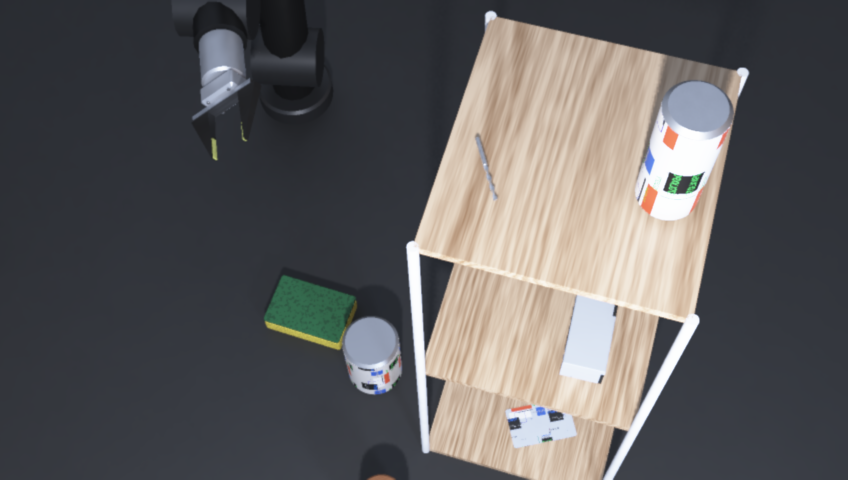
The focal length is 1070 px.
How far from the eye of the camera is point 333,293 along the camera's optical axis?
59.49 inches

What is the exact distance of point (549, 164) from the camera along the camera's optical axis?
926 mm

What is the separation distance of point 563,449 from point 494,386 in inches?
12.57

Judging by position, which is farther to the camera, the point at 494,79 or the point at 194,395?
the point at 194,395

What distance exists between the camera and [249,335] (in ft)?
4.980

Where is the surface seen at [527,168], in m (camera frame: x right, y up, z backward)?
(0.089, 0.062, -0.924)

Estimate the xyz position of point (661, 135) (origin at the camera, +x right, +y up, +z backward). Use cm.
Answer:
(17.8, 7.9, -80.6)

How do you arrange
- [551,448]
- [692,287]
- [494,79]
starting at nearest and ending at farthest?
[692,287], [494,79], [551,448]

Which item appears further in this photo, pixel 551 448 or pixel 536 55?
pixel 551 448

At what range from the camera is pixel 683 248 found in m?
0.887

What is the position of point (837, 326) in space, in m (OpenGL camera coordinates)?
(0.581, -0.122, -1.507)

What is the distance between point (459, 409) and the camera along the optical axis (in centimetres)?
145.4

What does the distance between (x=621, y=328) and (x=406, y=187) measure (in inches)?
21.05

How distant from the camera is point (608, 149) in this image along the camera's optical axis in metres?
0.931

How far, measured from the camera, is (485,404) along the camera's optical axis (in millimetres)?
1456

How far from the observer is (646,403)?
1.038m

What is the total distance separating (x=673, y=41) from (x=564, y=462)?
2.377 feet

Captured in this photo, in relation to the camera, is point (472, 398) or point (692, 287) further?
point (472, 398)

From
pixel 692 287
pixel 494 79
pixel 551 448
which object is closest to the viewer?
pixel 692 287

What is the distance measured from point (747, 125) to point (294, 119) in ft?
2.299

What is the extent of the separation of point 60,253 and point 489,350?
0.741 metres

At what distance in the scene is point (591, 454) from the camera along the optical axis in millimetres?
1422

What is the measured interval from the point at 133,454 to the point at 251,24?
23.43 inches
